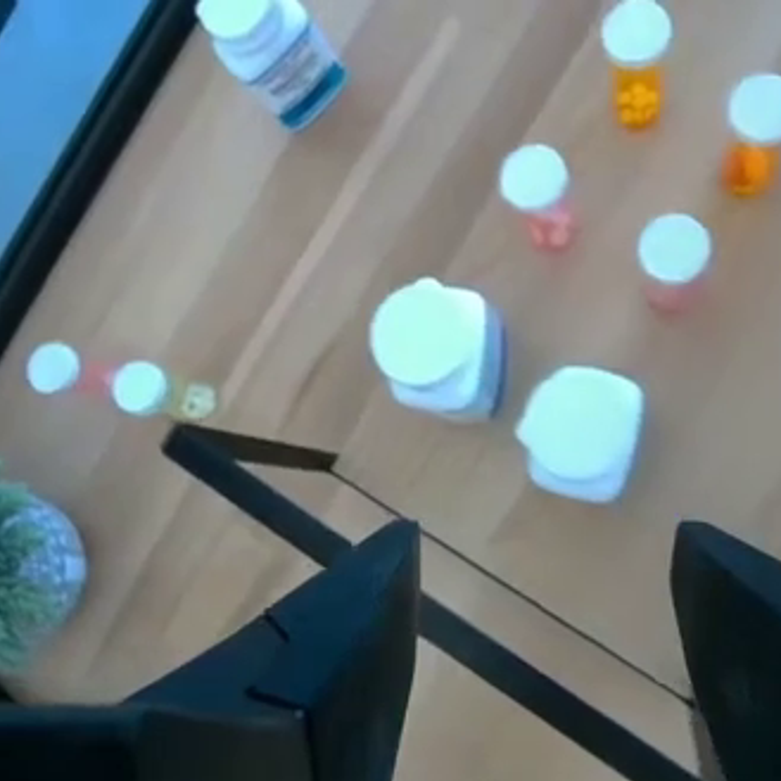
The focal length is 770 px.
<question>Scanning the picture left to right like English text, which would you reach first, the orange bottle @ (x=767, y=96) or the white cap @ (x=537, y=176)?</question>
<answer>the white cap</answer>
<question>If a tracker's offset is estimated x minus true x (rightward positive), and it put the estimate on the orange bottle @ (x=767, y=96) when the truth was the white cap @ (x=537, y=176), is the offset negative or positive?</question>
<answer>positive</answer>
